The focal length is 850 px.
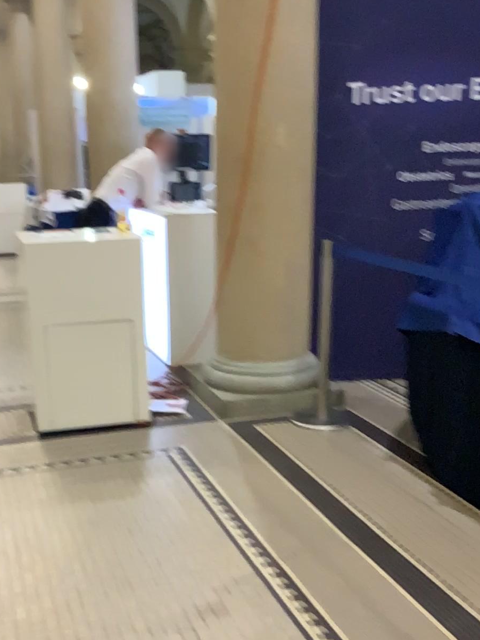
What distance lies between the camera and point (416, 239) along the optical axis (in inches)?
192

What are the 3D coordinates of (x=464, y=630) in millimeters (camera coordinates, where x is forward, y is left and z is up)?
(2584, -683, -944)

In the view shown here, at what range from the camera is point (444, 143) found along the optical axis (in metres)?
5.02

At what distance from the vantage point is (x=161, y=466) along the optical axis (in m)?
3.90

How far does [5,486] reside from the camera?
12.0ft

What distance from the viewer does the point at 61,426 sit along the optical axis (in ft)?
14.2

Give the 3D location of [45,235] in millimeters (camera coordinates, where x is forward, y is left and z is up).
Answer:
(4397, 1003, 436)

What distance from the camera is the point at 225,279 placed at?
475 cm

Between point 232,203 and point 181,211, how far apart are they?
1.24 ft

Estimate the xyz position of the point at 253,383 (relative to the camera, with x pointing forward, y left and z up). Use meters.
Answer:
(4.67, -0.07, -0.35)

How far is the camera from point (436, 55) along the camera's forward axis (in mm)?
4953

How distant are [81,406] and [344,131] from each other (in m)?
2.18

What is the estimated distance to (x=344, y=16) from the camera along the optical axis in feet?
16.1

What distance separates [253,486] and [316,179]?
81.5 inches

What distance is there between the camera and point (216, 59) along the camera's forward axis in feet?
14.9

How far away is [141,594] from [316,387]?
84.8 inches

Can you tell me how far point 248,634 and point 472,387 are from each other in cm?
144

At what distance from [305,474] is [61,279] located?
1.54 meters
